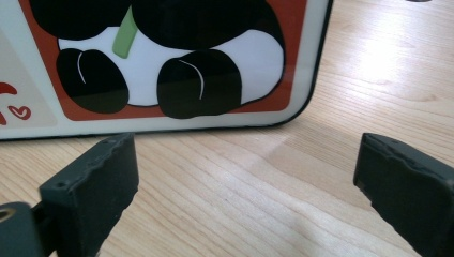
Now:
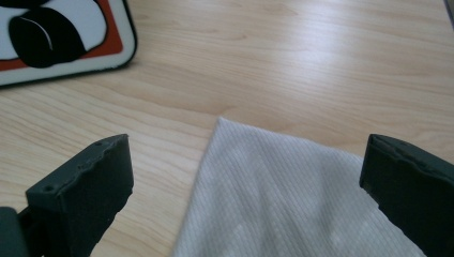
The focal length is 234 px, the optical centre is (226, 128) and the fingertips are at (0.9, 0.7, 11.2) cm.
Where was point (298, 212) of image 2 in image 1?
out of view
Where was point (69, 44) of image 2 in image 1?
[223, 95]
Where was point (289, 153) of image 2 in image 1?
out of view
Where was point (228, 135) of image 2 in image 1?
out of view
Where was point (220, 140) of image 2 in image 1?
out of view
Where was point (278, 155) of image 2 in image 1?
out of view
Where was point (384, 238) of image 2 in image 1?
out of view
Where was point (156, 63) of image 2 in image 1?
[319, 126]
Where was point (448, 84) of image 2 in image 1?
out of view
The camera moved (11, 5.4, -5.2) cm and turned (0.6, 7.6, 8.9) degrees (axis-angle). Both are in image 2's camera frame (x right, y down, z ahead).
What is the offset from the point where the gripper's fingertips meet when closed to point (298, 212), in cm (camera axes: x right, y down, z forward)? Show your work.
In image 1: out of view, so can't triangulate
Depth by eye: about 14.8 cm
Right of the camera = (x - centre x) * depth / focal length = (298 - 226) * 14.8 / 234 = 4.6 cm
Down from the camera = (y - centre y) * depth / focal length = (212 - 128) * 14.8 / 234 = 5.3 cm
From the fingertips = (right, down, depth) - fingertips = (4.6, 5.3, 14.8) - (0.9, 0.7, 11.2) = (3.7, 4.6, 3.6) cm
Between the fingers? no
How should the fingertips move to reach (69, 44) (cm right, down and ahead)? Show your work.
In image 1: (223, 95)
Lens distortion: small
Without the rotation = (223, 95) rotated by (-0.6, -7.6, -8.9) degrees = (187, 100)
Shift in x = 187 - 69 = 118 px
Pixels from centre = 187 - 226 = -39 px
Depth = (focal length * move right - pixels from centre * move ahead) / shift = (234 * 11 - (-39) * (-5.2)) / 118 = (2574 - 202.8) / 118 = 2371.2 / 118 = 20.1 cm
Right of the camera: about -13.7 cm
Down from the camera: about -7.3 cm
From the fingertips = (right, down, depth) - fingertips = (-13.7, -7.3, 20.1) - (0.9, 0.7, 11.2) = (-14.6, -8.0, 8.9) cm
Between the fingers? no
